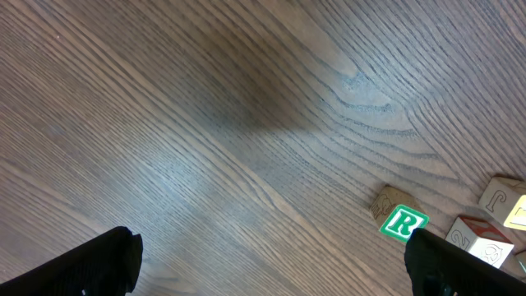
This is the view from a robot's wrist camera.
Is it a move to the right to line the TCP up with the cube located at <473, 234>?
yes
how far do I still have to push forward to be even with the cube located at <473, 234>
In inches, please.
3.8 in.
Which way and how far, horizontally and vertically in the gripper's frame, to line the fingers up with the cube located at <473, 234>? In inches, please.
Right 7.0 in, down 3.6 in.
